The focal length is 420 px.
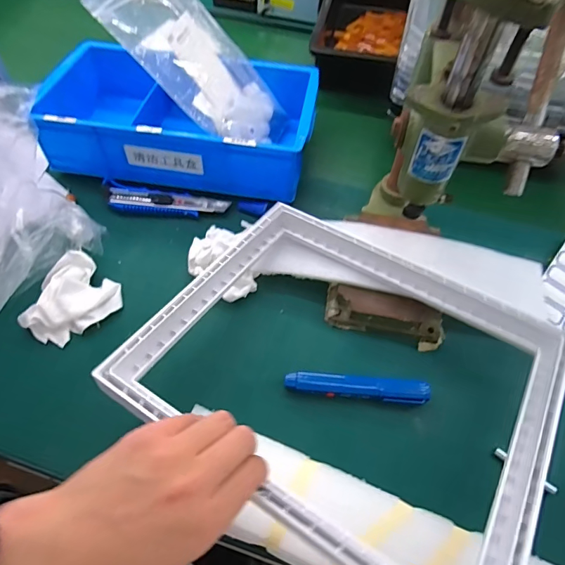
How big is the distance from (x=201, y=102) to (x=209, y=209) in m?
0.134

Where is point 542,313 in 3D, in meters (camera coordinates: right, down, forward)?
(0.270, 0.032, 0.438)

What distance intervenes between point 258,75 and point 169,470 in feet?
1.766

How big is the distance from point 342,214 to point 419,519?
0.347m

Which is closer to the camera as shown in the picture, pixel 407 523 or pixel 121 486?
pixel 121 486

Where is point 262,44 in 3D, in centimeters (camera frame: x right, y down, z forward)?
(-4.0, -47.1, 83.4)

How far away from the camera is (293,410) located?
0.432 metres

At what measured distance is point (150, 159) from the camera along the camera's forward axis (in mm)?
537

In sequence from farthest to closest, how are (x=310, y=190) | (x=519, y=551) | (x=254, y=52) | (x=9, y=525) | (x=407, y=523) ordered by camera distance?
(x=254, y=52), (x=310, y=190), (x=407, y=523), (x=519, y=551), (x=9, y=525)

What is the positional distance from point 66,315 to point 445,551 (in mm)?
425

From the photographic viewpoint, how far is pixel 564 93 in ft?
1.575

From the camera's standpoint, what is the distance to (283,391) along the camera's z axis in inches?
17.34

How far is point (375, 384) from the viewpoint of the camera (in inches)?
16.60

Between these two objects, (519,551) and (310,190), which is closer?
(519,551)

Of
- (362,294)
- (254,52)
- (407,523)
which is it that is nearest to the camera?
(407,523)

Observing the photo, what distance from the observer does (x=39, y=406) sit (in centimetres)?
45.7

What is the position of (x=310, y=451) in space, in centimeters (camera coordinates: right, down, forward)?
(2.8, 16.4, 40.9)

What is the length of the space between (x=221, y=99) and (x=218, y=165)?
93 millimetres

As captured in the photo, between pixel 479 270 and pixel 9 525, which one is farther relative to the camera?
pixel 479 270

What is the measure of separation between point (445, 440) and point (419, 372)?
7.2 centimetres

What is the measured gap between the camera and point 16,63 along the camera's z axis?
1.031m

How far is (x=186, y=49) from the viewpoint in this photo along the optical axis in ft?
1.716

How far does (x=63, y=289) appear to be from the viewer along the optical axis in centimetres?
46.8
